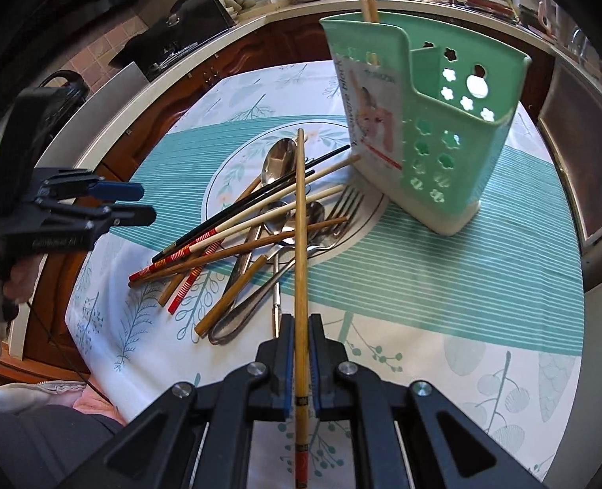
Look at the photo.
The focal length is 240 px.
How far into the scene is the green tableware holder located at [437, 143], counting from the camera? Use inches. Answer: 4.4 inches
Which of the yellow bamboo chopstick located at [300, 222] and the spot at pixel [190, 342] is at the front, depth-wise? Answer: the yellow bamboo chopstick located at [300, 222]
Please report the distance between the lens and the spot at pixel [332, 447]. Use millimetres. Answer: 112 millimetres
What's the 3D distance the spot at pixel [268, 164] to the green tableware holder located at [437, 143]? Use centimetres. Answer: 15.6 centimetres
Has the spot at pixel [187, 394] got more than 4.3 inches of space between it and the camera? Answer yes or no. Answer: no
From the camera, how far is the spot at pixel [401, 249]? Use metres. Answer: 0.167 metres
